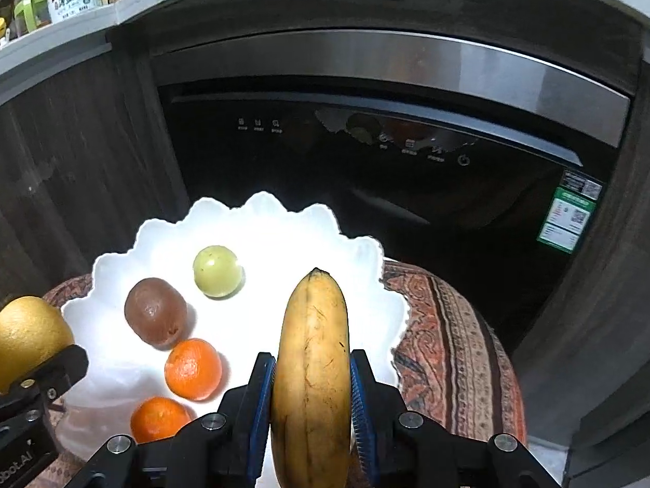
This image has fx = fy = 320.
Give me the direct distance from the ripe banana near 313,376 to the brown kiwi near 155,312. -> Around 7.8 inches
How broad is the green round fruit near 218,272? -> Around 1.8 inches
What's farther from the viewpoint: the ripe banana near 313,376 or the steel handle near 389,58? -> The steel handle
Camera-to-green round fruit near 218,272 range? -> Around 11.1 inches
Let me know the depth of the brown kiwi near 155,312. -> Around 9.7 inches
